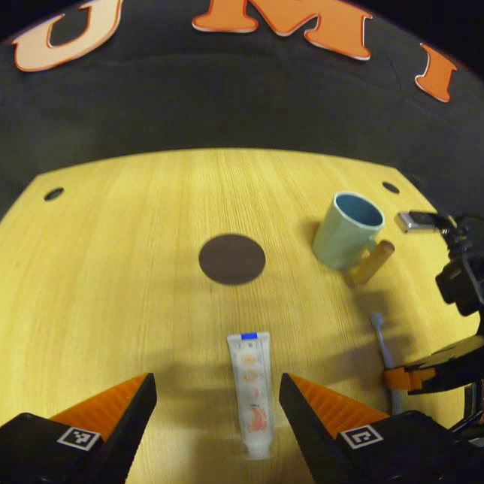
<question>If the only one of the white toothpaste tube and the pale green cup left unmoved is the one nearest the lens, is the pale green cup left unmoved?</question>
<answer>no</answer>
<question>Would the test x > width / 2 evaluate to true for the wooden handle?</question>
<answer>yes</answer>
<question>To decrease the gap between the white toothpaste tube and the pale green cup by moving only the white toothpaste tube, do I sweep it right or left in the image?</question>
<answer>right</answer>
<question>Does `assert z(the pale green cup) <= z(the white toothpaste tube)` pass, with z the distance along the camera's optical axis?</question>
<answer>no</answer>
<question>After a 90-degree counterclockwise rotation of the image, is the wooden handle positioned above or below the white toothpaste tube?</question>
<answer>above</answer>
<question>In top-left-origin pixel coordinates, is the y of the pale green cup minus the y of the white toothpaste tube negative or positive?</question>
<answer>negative</answer>
